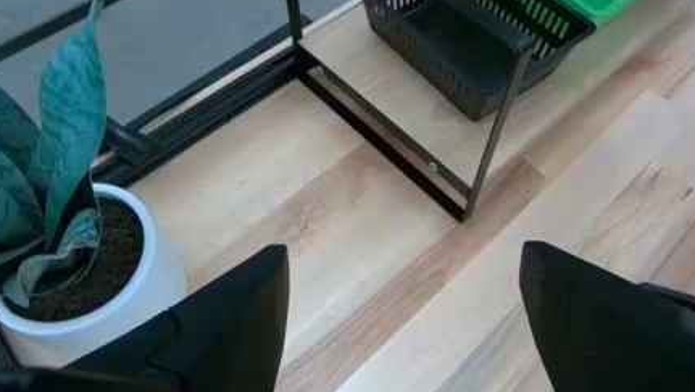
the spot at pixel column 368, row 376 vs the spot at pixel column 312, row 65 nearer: spot at pixel column 368, row 376
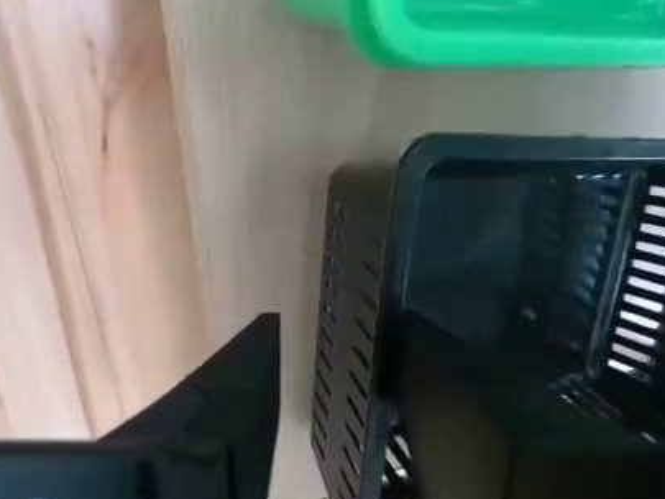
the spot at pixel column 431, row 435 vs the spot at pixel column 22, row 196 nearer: spot at pixel column 431, row 435
